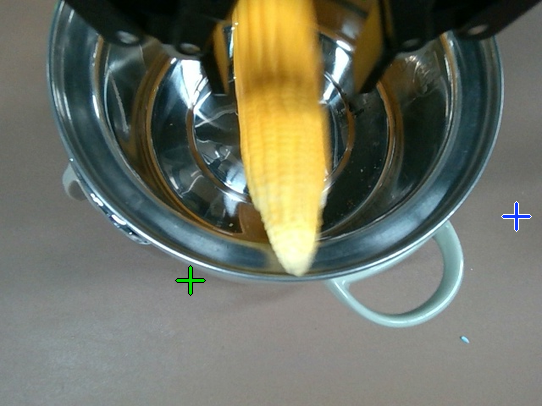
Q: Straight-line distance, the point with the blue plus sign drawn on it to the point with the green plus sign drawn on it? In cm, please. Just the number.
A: 29.7
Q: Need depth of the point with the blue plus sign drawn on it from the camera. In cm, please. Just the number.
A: 29.8
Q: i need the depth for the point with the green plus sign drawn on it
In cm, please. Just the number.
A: 26.8
